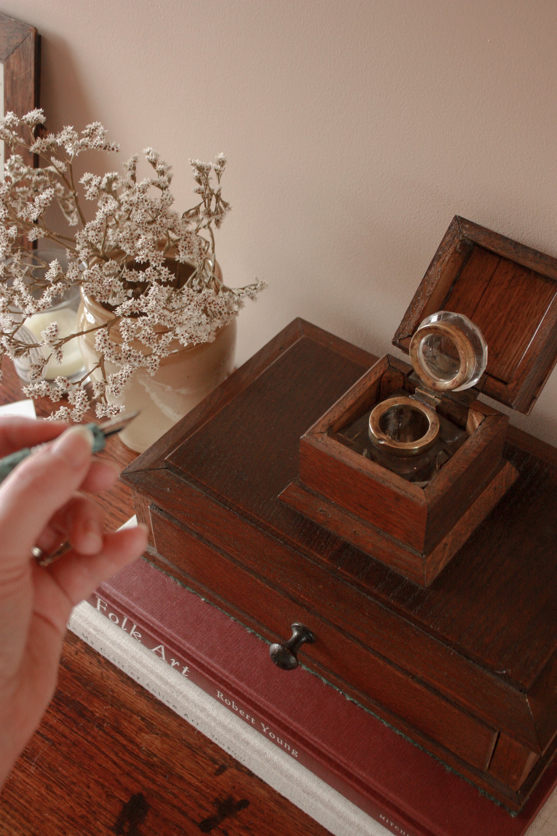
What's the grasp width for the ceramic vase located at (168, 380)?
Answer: 8.7 centimetres
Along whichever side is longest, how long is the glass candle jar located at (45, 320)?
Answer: 9.6 centimetres
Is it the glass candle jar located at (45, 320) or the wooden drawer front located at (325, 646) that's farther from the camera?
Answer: the glass candle jar
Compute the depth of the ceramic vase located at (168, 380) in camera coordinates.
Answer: 70.8 centimetres
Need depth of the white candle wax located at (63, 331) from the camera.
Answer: 81.1 centimetres
